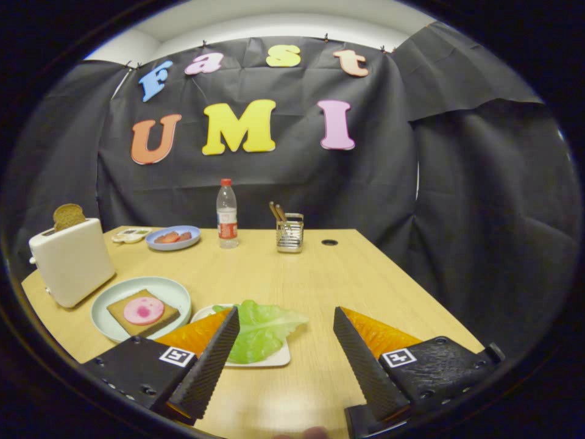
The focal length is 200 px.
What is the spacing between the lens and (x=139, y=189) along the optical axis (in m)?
0.813

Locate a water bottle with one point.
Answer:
[226, 214]

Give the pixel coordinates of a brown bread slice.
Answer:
(120,316)

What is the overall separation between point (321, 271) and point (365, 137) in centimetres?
80.1

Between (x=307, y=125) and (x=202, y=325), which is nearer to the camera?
(x=202, y=325)

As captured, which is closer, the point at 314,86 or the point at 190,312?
the point at 190,312

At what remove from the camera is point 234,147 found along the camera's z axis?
2.804 ft

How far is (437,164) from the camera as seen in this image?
0.671 meters

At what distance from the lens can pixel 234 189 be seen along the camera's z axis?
893mm

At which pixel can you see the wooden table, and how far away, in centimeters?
(320, 274), 43.4 centimeters

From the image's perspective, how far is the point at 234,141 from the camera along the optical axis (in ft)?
2.779

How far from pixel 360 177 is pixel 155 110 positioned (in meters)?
1.243

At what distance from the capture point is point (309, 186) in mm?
921

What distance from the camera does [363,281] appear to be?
389 millimetres

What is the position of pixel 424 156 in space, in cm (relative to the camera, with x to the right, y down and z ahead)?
(63.9, -35.7, 74.8)

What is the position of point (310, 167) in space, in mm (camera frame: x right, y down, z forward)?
(84, -283, 898)

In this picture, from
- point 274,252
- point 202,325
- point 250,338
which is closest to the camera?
point 202,325

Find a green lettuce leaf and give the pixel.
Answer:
[260,329]

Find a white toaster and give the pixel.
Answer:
(72,261)

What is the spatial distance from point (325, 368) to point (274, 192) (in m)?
0.834

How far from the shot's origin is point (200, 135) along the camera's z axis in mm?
820

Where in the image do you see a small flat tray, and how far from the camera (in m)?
(131,234), 0.624 m

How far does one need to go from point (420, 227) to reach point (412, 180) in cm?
27.2
